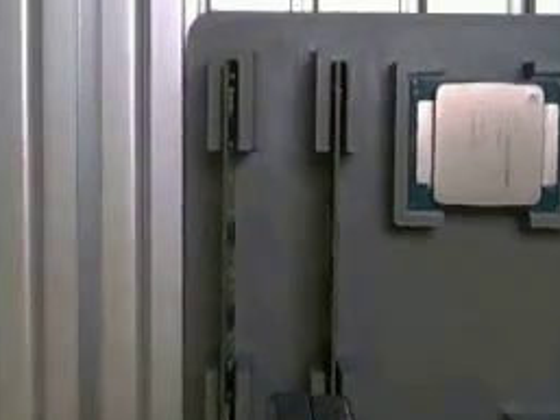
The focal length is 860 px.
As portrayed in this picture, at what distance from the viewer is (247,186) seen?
0.31m

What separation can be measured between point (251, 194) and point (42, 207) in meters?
0.08

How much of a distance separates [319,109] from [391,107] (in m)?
0.04

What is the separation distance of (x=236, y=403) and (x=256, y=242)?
58 mm

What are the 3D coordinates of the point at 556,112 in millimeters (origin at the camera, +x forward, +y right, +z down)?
(300, 95, -34)

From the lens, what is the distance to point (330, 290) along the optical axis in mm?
310

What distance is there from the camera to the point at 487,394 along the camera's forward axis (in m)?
0.32

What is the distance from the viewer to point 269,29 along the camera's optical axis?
0.31 meters

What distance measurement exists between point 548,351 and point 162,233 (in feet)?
0.48

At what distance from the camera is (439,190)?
0.30 metres

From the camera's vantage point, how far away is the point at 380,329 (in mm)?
315

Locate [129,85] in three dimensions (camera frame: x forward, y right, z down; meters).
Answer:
(0.316, -0.056, -0.046)

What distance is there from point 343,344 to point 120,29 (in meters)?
0.14

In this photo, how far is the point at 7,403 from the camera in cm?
32.1

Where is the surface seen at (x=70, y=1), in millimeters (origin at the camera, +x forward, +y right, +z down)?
(313, -78, -78)

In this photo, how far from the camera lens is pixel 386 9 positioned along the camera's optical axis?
315mm

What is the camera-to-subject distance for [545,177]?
30.1 cm

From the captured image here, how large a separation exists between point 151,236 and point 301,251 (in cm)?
5.6
